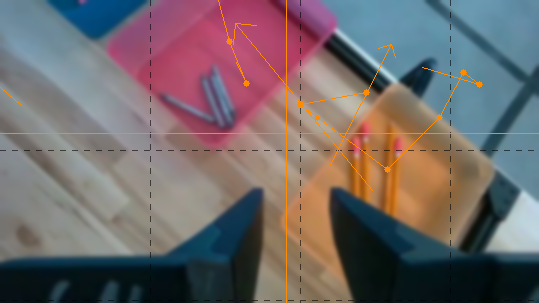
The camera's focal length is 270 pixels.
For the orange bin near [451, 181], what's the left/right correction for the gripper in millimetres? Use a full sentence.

Centering the tool tip on the orange bin near [451, 181] calls for a sideways translation of 264 millimeters right.

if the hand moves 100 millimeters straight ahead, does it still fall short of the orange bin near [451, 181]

Yes.

